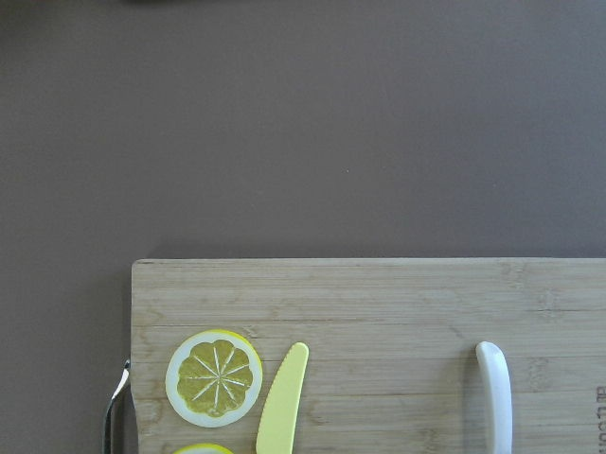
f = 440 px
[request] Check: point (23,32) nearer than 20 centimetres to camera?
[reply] nope
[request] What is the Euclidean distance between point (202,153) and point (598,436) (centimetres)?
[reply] 31.8 centimetres
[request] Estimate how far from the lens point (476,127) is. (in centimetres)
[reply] 30.3 centimetres
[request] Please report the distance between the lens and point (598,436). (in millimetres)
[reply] 283 millimetres
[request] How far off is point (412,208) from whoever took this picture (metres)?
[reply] 0.298 metres
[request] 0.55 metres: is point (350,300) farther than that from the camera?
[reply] nope
